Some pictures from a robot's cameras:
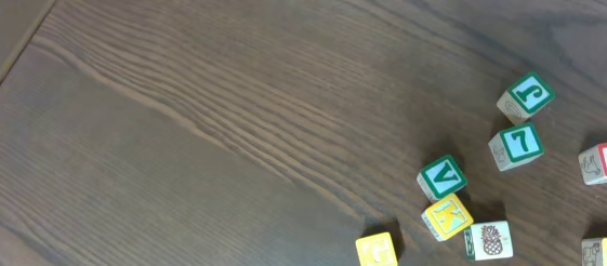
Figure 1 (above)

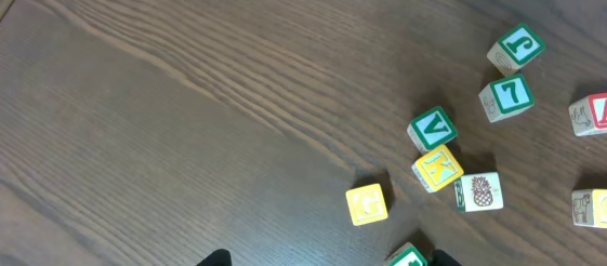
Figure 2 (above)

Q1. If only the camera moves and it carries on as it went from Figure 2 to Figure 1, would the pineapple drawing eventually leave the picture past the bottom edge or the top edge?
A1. the bottom edge

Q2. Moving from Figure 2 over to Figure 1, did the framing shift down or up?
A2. up

